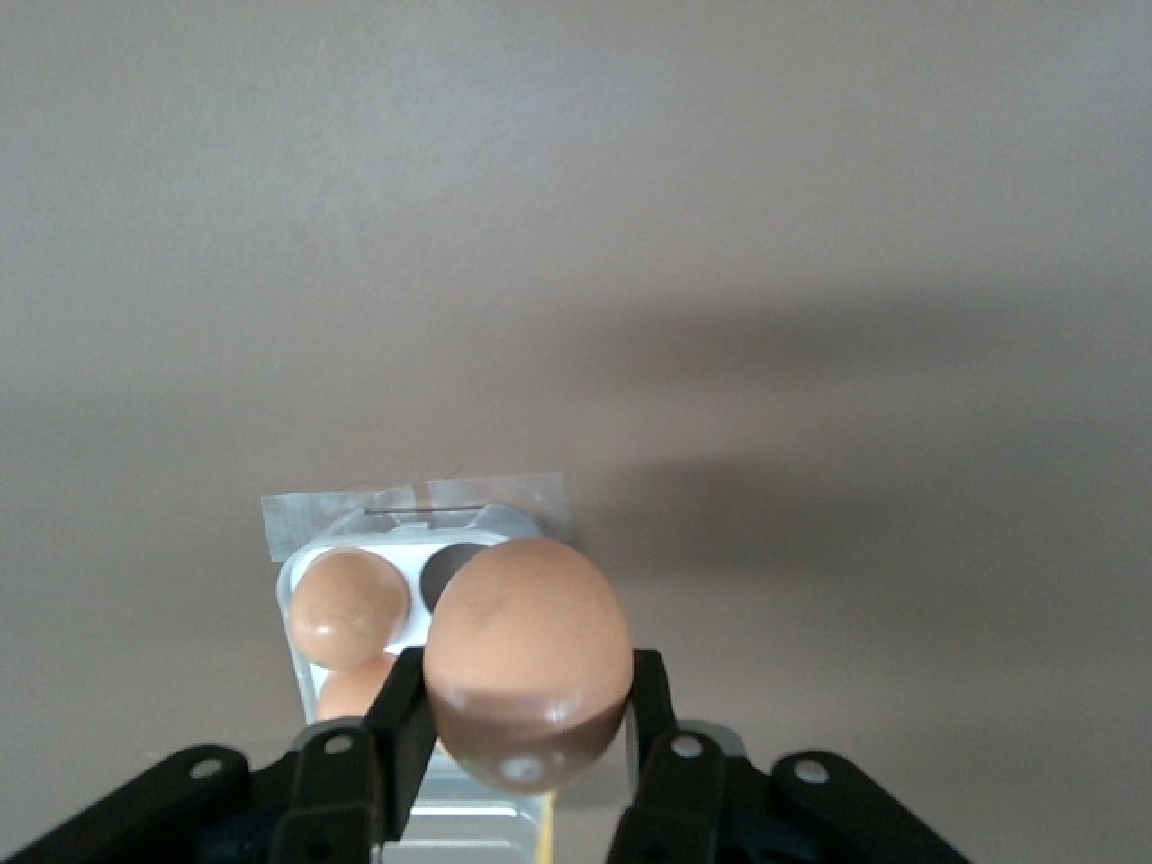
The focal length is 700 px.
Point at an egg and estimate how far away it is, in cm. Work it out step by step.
Pixel: (530, 638)
Edge pixels: (528, 539), (528, 792)
Size in the image = 792 − 539 = 253 px
Physical size ≈ 5.1 cm
Distance = focal length × physical size / size in the image = 700 × 5.1 / 253 = 14.1 cm
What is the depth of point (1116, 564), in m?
0.275
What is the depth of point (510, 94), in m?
0.245
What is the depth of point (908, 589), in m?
0.285
